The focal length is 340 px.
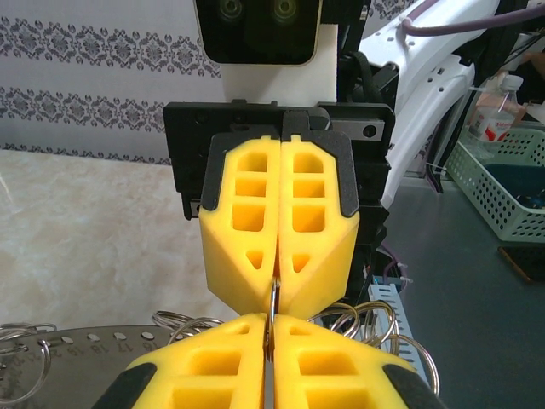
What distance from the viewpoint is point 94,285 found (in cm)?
45.4

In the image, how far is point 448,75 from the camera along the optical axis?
37.5 centimetres

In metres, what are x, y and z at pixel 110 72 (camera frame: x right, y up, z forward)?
(-0.311, 0.269, 0.660)

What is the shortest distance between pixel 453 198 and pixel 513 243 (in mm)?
144

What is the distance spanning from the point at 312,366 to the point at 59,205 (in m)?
0.62

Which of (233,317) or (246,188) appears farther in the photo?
(233,317)

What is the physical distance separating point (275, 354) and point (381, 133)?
115mm

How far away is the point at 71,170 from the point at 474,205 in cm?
80.8

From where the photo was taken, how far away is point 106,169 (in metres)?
0.67

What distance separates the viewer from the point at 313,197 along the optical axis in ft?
0.38

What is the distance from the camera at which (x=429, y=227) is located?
0.62 meters

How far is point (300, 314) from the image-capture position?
97mm

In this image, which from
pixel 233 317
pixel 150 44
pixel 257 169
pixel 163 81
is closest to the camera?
pixel 257 169

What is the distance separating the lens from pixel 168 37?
2.024 feet

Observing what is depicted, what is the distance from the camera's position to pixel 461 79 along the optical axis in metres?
0.38

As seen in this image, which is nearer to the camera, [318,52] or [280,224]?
[280,224]

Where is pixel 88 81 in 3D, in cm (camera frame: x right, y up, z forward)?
(-36.3, 25.6, 67.4)

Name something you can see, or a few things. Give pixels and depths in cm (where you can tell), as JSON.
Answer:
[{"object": "green basket", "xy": [502, 192], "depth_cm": 59.0}, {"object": "grey disc", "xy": [84, 351]}]
